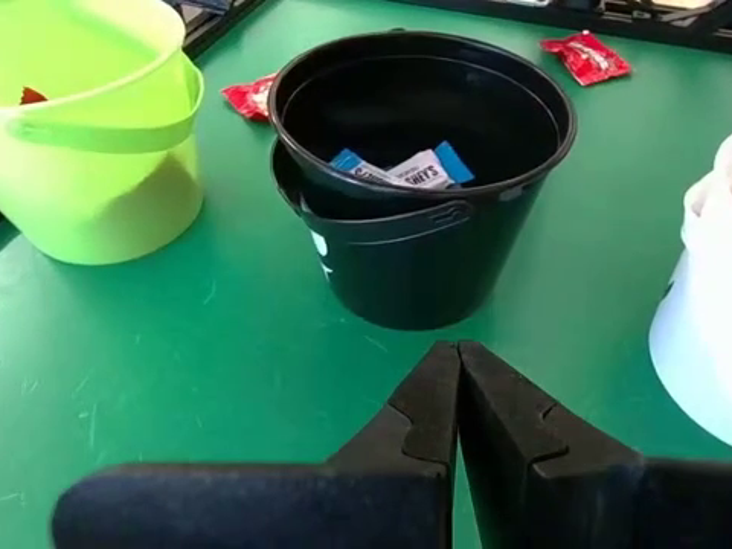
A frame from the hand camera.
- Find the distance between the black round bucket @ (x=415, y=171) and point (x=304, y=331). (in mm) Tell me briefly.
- Looks like 115 mm.
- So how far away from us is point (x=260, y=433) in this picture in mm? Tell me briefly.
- Roughly 248 mm from the viewpoint.
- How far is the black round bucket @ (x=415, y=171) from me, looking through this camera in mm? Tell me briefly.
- 296 mm or so.
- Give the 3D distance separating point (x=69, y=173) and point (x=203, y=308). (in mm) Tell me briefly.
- Roughly 97 mm.
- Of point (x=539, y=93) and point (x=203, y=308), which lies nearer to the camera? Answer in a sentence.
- Point (x=539, y=93) is closer.
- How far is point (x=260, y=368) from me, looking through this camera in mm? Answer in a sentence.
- I'd estimate 273 mm.
